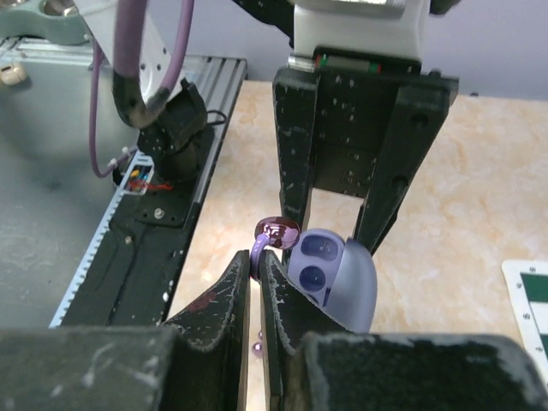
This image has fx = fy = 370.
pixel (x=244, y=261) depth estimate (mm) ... 130
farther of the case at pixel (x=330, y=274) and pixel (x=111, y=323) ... pixel (x=111, y=323)
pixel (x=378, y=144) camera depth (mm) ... 194
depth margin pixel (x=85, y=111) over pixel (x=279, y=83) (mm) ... 485
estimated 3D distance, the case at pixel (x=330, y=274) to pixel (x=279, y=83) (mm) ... 91
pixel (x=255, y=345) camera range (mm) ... 399
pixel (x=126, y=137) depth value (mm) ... 612
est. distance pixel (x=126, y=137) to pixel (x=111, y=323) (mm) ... 317
